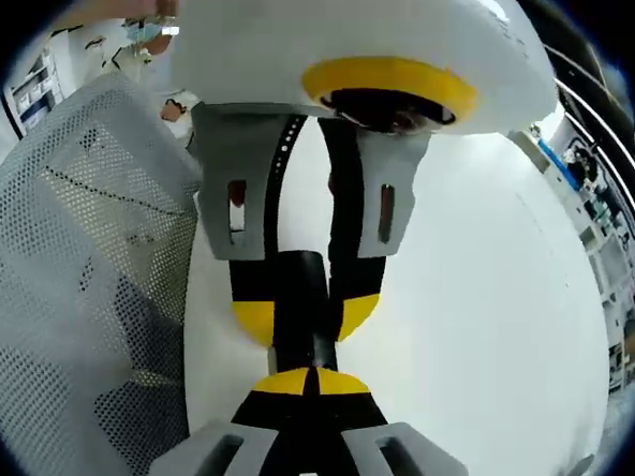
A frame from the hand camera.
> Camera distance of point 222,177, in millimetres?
approximately 72 millimetres
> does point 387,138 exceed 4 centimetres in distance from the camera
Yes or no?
yes
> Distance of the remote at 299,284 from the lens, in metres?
approximately 0.143 metres
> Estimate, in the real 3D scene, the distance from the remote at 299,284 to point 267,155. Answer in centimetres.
approximately 9.2 centimetres
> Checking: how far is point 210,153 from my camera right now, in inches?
approximately 2.6 inches
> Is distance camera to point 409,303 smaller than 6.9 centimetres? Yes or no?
no
